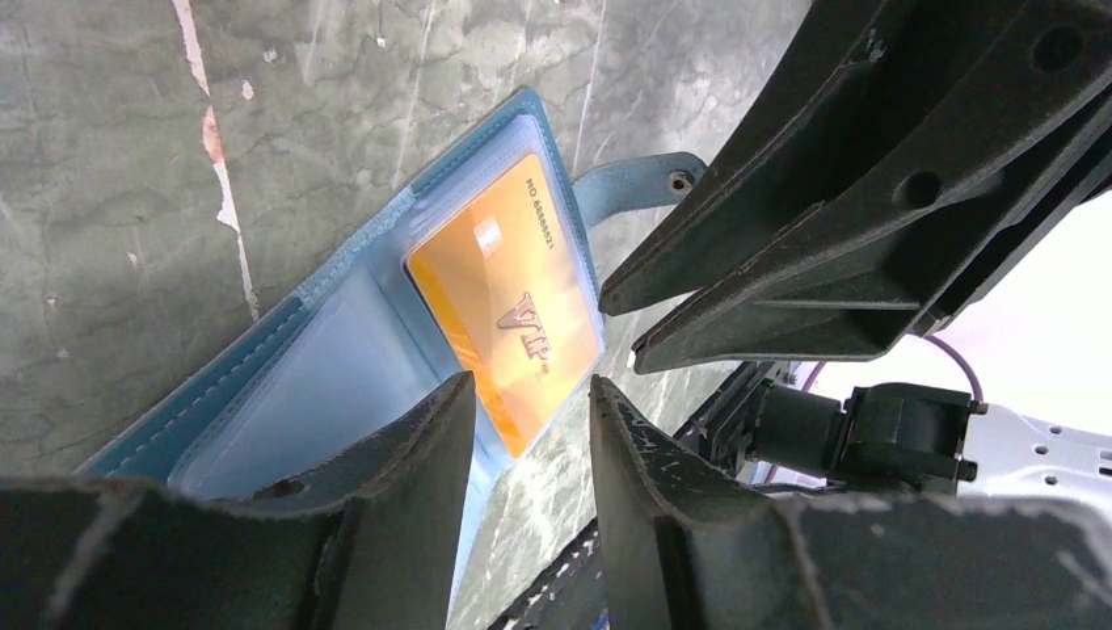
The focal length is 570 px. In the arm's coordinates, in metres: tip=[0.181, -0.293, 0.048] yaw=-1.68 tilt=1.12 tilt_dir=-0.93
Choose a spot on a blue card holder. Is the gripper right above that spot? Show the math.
Blue card holder: at (341, 357)
Spot straight below the gripper: (464, 368)
Offset right in the image: about -0.034 m
Offset up in the image: about 0.010 m
Image right, in the arm's axes = (cos(yaw), sin(yaw)) = (cos(-1.68), sin(-1.68)) = (-0.109, -0.994)
Image up, in the arm's axes = (-sin(yaw), cos(yaw)) = (0.994, -0.109)
Move = offset right * image right + offset up * image up = -0.034 * (-0.109, -0.994) + 0.010 * (0.994, -0.109) = (0.014, 0.033) m
Target = tip + move = (0.181, -0.293) + (0.014, 0.033) = (0.195, -0.260) m
Distance to move = sqrt(0.014^2 + 0.033^2) = 0.036 m
Lined up (within 0.02 m)? 0.036 >= 0.02, so no
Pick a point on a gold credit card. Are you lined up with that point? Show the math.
Gold credit card: at (492, 268)
Spot straight below the gripper: (464, 368)
Offset right in the image: about 0.011 m
Offset up in the image: about 0.027 m
Image right, in the arm's axes = (cos(yaw), sin(yaw)) = (cos(-1.68), sin(-1.68)) = (-0.109, -0.994)
Image up, in the arm's axes = (-sin(yaw), cos(yaw)) = (0.994, -0.109)
Move = offset right * image right + offset up * image up = 0.011 * (-0.109, -0.994) + 0.027 * (0.994, -0.109) = (0.026, -0.014) m
Target = tip + move = (0.181, -0.293) + (0.026, -0.014) = (0.207, -0.307) m
Distance to move = sqrt(0.026^2 + (-0.014)^2) = 0.030 m
Lined up (within 0.02 m)? 0.030 >= 0.02, so no
